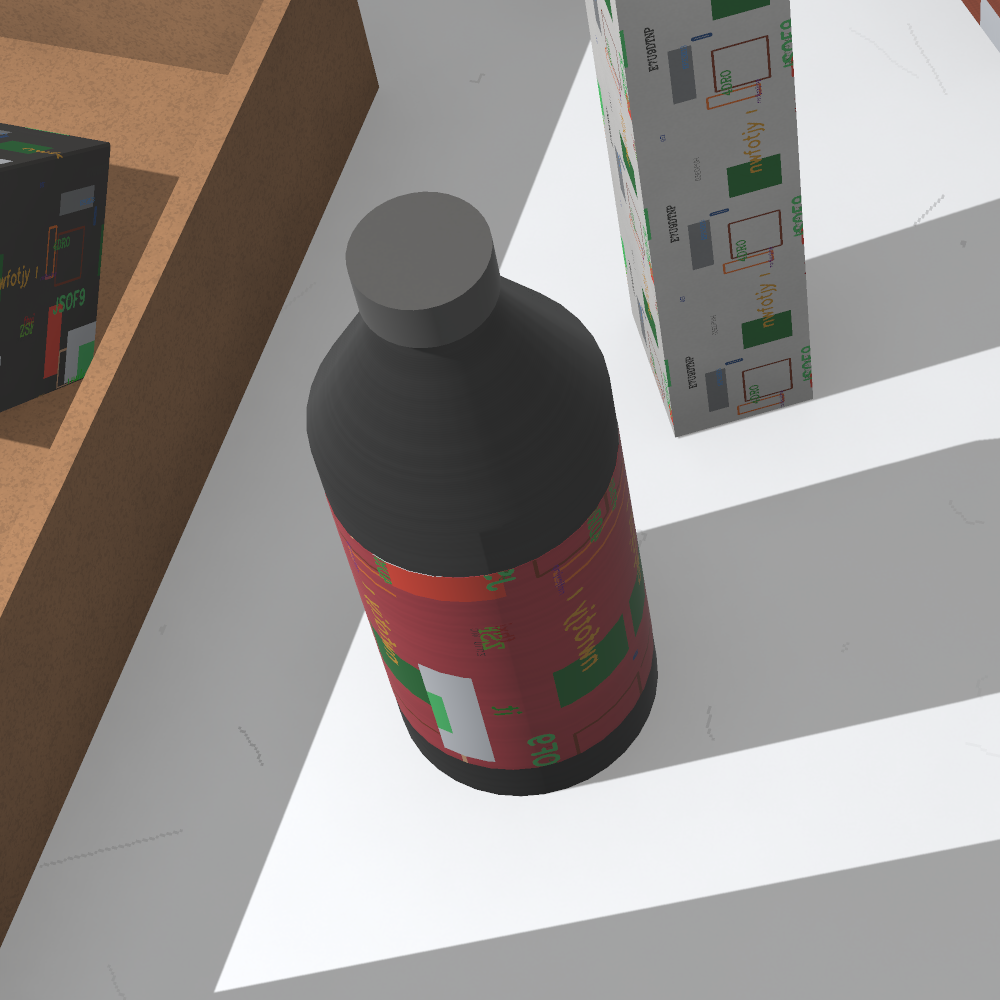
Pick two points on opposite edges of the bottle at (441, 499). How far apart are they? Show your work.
Physical span ≈ 6.5 cm
Opposite edges: (334, 519), (624, 467)
Apparent span = √((624 − 334)² + (519 − 467)²) = 295 px
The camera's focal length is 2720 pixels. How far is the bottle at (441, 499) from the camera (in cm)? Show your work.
Depth = focal length × physical span / apparent span = 2720 × 6.5 / 295 = 59.9 cm
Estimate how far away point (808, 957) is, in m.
0.648
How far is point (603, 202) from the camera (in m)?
0.779
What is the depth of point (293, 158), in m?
0.759
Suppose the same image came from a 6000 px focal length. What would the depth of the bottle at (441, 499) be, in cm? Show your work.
Depth = focal length × physical span / apparent span = 6000 × 6.5 / 295 = 132.2 cm
